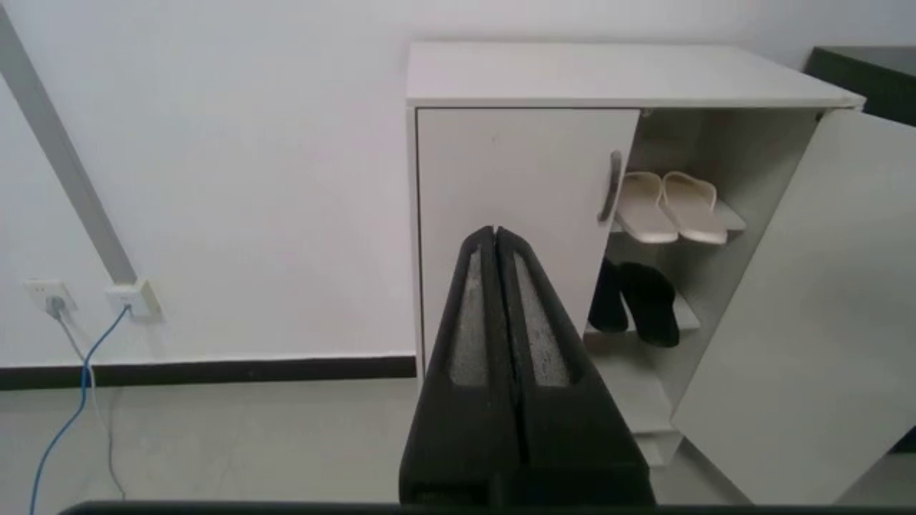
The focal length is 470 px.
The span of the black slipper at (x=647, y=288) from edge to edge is 6.7 centimeters.
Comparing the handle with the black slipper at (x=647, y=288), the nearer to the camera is the handle.
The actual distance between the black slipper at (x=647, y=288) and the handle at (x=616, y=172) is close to 36.1 centimeters.
